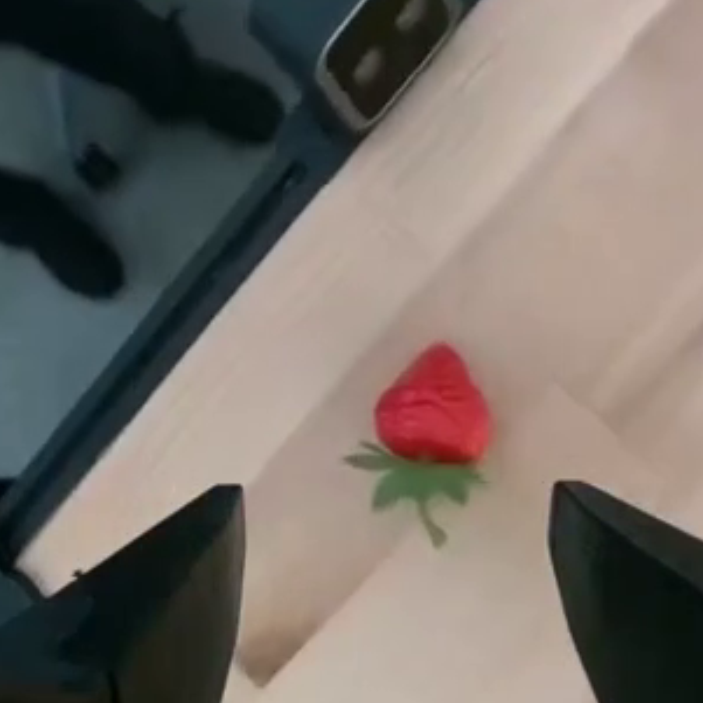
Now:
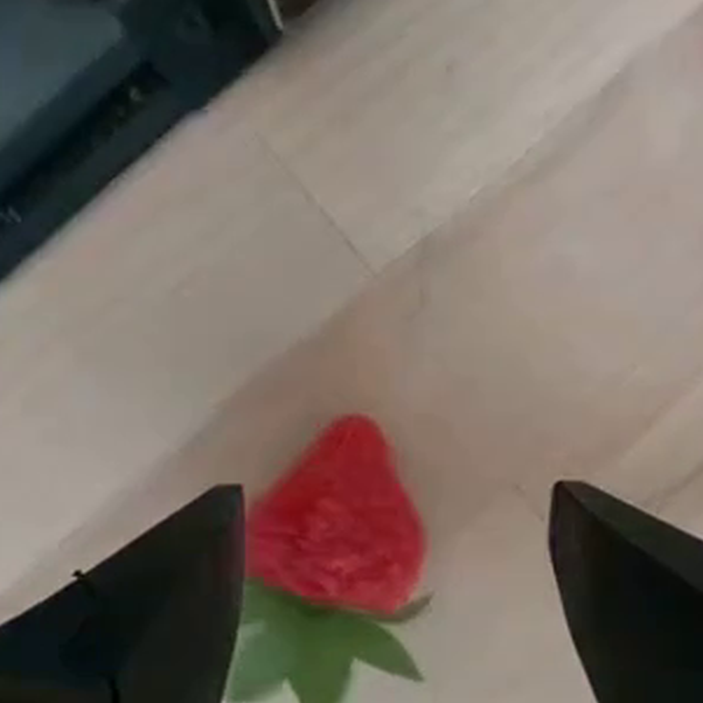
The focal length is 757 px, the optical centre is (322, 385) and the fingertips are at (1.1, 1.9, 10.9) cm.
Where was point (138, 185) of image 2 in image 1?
[294, 237]
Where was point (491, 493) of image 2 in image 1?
[536, 383]
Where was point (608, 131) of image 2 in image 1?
[579, 146]
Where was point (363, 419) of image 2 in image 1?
[442, 343]
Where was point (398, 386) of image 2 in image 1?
[464, 321]
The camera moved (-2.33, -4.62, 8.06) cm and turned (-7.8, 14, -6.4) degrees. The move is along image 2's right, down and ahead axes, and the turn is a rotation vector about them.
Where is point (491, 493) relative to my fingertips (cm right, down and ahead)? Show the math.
Match in image 1: (536, 383)
Lens distortion: small
With the camera's turn undone = (536, 383) rotated by (7.8, -14, 6.4) degrees = (351, 294)
Disparity in y = 294 - 493 = -199 px
Pixels from centre = 294 - 385 = -91 px
Depth = (focal length · move down - pixels from centre · move ahead) / disparity = (757 · (-4.62) - (-91) · 8.06) / (-199) = (-3497.34 - (-733.46)) / (-199) = -2763.88 / (-199) = 13.9 cm
Right of the camera = (x - centre x) · depth / focal length = (491 - 322) · 13.9 / 757 = 3.1 cm
Down from the camera = (y - centre y) · depth / focal length = (493 - 385) · 13.9 / 757 = 2.0 cm
From the fingertips = (right, down, depth) - fingertips = (3.1, 2.0, 13.9) - (1.1, 1.9, 10.9) = (2.0, 0.1, 3.0) cm
Between the fingers? no
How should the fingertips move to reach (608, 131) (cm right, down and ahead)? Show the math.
Match in image 1: (579, 146)
Lens distortion: small
With the camera's turn undone = (579, 146) rotated by (7.8, -14, 6.4) degrees = (423, 64)
Disparity in x = 423 - 608 = -185 px
Pixels from centre = 423 - 322 = 101 px
Depth = (focal length · move right - pixels from centre · move ahead) / disparity = (757 · (-2.33) - 101 · 8.06) / (-185) = (-1763.81 - 814.06) / (-185) = -2577.87 / (-185) = 13.9 cm
Right of the camera = (x - centre x) · depth / focal length = (608 - 322) · 13.9 / 757 = 5.3 cm
Down from the camera = (y - centre y) · depth / focal length = (131 - 385) · 13.9 / 757 = -4.7 cm
From the fingertips = (right, down, depth) - fingertips = (5.3, -4.7, 13.9) - (1.1, 1.9, 10.9) = (4.2, -6.6, 3.0) cm
Between the fingers? no
